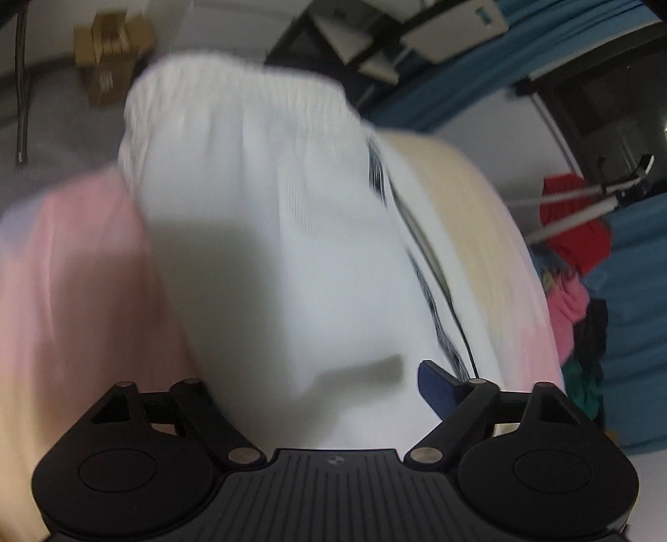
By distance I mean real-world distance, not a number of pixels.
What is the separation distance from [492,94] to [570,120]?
1.501 ft

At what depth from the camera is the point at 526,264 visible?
496mm

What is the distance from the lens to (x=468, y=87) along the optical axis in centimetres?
124.4

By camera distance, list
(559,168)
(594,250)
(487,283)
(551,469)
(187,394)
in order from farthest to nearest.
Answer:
1. (559,168)
2. (594,250)
3. (487,283)
4. (187,394)
5. (551,469)

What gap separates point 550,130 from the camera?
117.9 centimetres

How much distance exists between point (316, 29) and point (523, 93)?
1.087 meters

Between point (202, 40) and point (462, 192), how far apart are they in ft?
2.858

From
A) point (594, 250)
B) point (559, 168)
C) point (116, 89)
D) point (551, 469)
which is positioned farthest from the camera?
point (559, 168)

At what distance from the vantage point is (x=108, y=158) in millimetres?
699

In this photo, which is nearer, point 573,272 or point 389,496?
point 389,496

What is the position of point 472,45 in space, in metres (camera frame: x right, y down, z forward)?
(0.529, -0.953, 0.854)

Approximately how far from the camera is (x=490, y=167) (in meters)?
1.469

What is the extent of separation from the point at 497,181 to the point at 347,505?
1780 millimetres

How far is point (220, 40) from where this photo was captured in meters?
0.666

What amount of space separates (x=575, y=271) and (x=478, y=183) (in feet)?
3.739

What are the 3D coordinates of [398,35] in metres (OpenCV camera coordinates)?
(0.196, -0.828, 0.754)

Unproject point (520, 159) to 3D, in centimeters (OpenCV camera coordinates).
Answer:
(97.4, -68.4, 134.5)

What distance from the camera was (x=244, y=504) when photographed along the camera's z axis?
4.5 centimetres

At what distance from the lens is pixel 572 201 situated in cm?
98.4

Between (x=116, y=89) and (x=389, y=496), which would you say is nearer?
(x=389, y=496)

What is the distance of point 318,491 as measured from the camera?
0.050 metres

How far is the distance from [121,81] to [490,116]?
1.709m

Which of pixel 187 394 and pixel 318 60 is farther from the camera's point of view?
pixel 318 60
